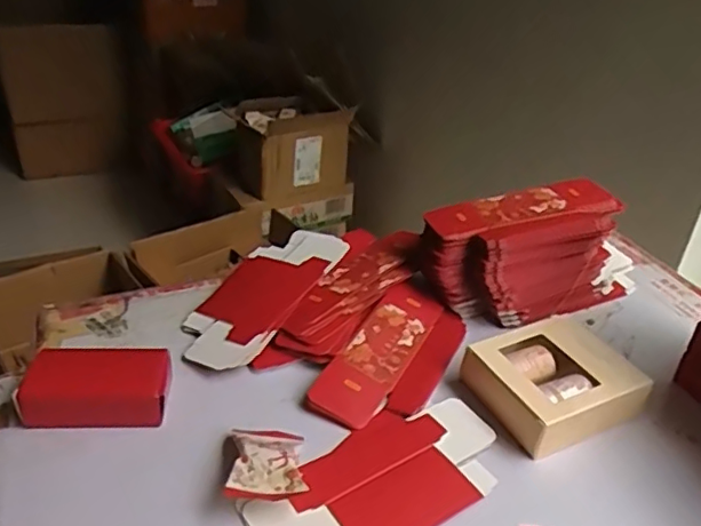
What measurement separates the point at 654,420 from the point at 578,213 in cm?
18.8

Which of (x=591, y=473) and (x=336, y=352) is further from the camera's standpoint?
(x=336, y=352)

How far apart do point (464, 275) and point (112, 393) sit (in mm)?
307

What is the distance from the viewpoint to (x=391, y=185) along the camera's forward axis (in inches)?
75.02

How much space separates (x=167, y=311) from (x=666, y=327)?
17.84 inches

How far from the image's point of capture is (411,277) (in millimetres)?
595

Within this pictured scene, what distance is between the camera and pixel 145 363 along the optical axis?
18.32 inches

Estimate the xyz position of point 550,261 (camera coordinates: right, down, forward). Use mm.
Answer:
(179, -2, 570)

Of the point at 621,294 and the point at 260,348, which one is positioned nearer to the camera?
the point at 260,348

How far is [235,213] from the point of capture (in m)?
1.69

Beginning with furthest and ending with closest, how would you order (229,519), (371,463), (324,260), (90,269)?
(90,269), (324,260), (371,463), (229,519)

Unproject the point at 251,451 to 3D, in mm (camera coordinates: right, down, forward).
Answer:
(-64, 120, 408)

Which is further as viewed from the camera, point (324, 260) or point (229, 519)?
point (324, 260)

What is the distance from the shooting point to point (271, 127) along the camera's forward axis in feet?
5.34

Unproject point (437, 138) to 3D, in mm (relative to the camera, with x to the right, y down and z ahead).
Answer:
(254, -363, 1865)

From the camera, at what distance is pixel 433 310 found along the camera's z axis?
577mm

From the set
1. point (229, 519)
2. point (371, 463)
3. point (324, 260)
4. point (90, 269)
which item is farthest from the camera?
point (90, 269)

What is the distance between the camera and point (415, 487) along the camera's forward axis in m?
0.42

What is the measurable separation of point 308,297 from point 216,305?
0.273 ft

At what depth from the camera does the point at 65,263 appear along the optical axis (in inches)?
54.15

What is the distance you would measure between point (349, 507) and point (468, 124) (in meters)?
1.59

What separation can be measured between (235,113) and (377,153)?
0.43m

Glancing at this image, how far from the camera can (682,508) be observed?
1.381ft
